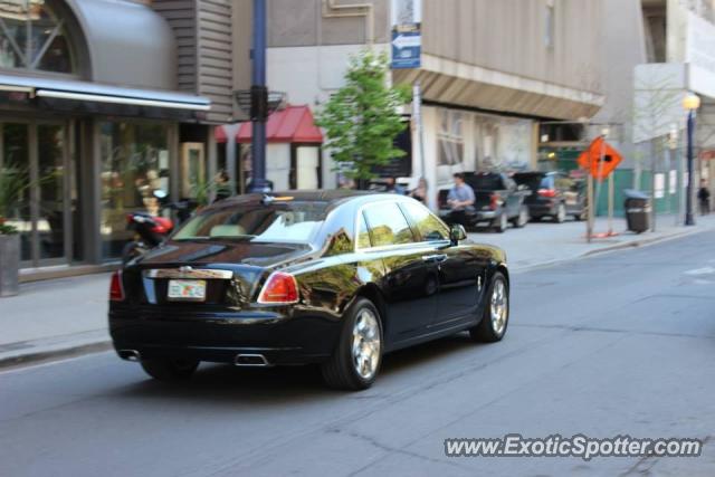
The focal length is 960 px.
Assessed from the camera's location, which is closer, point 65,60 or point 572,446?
point 572,446

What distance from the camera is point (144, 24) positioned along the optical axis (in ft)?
56.2

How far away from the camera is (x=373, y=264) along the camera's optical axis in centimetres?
786

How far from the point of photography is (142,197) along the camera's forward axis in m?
17.5

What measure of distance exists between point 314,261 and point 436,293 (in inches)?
68.5

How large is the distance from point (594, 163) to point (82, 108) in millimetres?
15193

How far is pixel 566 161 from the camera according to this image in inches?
1720

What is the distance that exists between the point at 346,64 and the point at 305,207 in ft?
60.4

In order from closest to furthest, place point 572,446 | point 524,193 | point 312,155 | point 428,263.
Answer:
1. point 572,446
2. point 428,263
3. point 312,155
4. point 524,193

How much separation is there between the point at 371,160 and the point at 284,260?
36.1 feet

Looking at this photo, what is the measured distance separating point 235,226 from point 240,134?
18582 millimetres

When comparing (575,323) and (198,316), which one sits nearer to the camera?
(198,316)

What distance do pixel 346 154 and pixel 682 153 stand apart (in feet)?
121

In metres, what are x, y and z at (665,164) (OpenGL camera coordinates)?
(15.43, 3.70, -48.16)

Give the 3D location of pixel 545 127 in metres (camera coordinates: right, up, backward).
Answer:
(8.42, 4.95, -42.97)

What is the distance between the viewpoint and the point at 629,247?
25859 millimetres

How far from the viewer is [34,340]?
1010 centimetres

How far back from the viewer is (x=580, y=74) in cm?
4041

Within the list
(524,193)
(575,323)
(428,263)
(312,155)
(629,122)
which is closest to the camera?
(428,263)

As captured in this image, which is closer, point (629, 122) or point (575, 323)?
point (575, 323)

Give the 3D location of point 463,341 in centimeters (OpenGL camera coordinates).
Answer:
(112, -109, -1022)

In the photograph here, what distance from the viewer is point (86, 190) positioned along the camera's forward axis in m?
16.2

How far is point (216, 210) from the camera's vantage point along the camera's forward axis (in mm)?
8445
